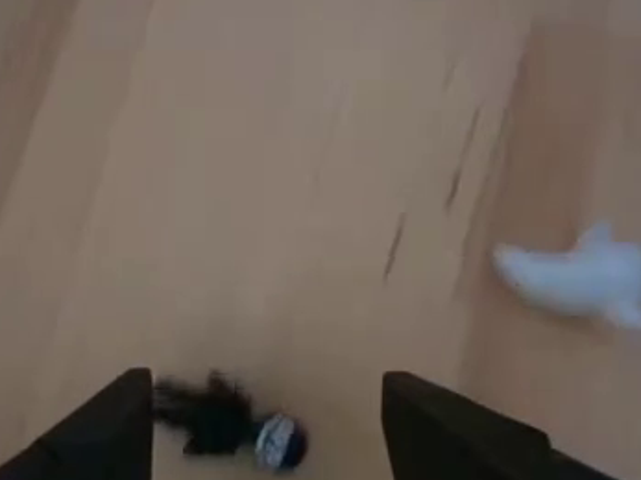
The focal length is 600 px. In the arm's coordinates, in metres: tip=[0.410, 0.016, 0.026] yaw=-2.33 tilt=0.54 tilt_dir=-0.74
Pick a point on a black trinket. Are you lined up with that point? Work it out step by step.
Black trinket: at (235, 431)
Where the gripper would land: (286, 405)
Offset right in the picture ≈ -0.011 m
Offset up in the picture ≈ -0.005 m
Picture right, in the arm's axes = (cos(yaw), sin(yaw)) = (cos(-2.33), sin(-2.33)) = (-0.688, -0.725)
Picture up, in the arm's axes = (-sin(yaw), cos(yaw)) = (0.725, -0.688)
Move = offset right × picture right + offset up × picture up = -0.011 × (-0.688, -0.725) + (-0.005) × (0.725, -0.688) = (0.004, 0.011) m
Target = tip + move = (0.410, 0.016) + (0.004, 0.011) = (0.414, 0.027) m
Distance to move = √(0.004² + 0.011²) = 0.012 m
Lined up (within 0.02 m)? 0.012 < 0.02, so yes
